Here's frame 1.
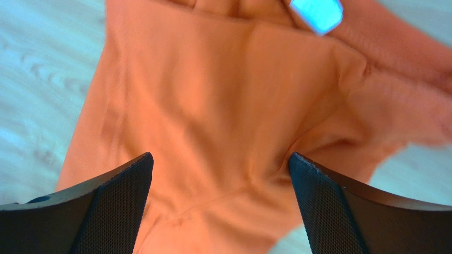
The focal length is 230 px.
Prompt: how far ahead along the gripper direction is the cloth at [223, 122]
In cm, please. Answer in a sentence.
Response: The forward distance from the fingertips along the tool axis to the cloth at [223, 122] is 3.7 centimetres.

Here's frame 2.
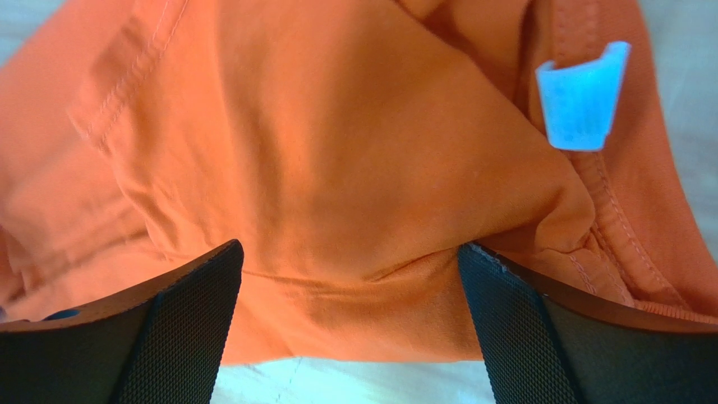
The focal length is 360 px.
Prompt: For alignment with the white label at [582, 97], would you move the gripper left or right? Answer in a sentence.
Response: The lateral correction needed for the white label at [582, 97] is to the right.

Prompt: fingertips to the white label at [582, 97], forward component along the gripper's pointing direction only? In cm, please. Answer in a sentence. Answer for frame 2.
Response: Along where the gripper points, the separation between its tips and the white label at [582, 97] is 1.1 centimetres.

